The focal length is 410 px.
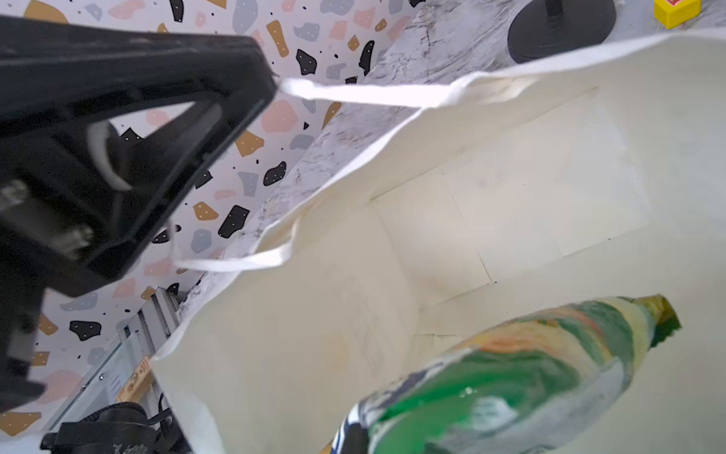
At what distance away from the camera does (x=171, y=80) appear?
102 millimetres

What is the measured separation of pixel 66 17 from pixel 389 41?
47.0cm

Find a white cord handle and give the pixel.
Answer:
(364, 93)

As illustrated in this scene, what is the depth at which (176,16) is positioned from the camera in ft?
1.717

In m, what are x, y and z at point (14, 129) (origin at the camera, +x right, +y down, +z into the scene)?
(-0.078, -0.021, 0.092)

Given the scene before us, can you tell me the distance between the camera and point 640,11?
1.375ft

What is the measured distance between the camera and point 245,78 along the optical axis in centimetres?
10.9

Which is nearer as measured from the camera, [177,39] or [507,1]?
[177,39]

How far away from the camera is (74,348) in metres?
0.607

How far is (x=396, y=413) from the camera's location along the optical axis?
86 mm

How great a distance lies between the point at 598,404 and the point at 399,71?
55.5 cm

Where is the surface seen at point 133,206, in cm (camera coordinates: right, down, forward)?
(-7.0, -0.6, 12.6)

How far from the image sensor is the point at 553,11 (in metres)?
0.445

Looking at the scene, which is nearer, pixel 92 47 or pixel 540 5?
pixel 92 47

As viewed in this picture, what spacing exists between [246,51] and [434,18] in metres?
0.581

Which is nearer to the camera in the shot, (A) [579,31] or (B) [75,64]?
(B) [75,64]

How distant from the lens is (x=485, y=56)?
0.511 m

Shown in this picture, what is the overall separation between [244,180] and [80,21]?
11.04 inches
